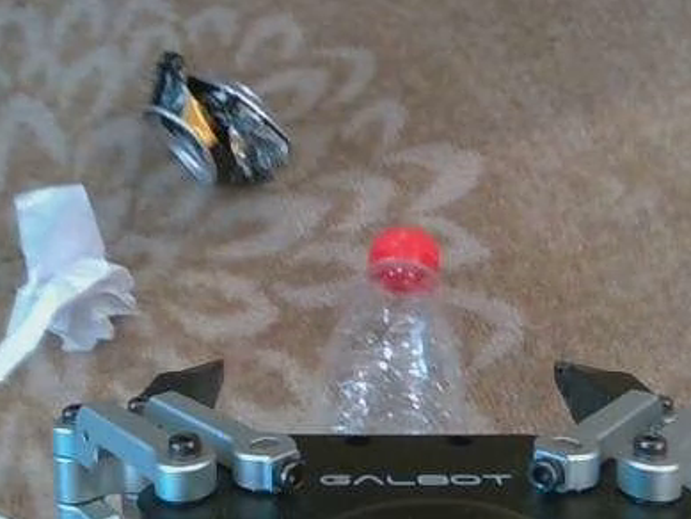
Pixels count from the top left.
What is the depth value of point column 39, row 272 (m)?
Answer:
About 0.307 m
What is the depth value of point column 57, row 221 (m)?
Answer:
About 0.318 m
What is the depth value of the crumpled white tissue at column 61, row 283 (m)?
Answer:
About 0.301 m
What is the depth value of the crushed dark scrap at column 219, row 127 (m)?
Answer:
About 0.336 m
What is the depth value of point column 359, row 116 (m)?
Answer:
About 0.402 m
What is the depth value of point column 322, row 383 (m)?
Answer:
About 0.322 m
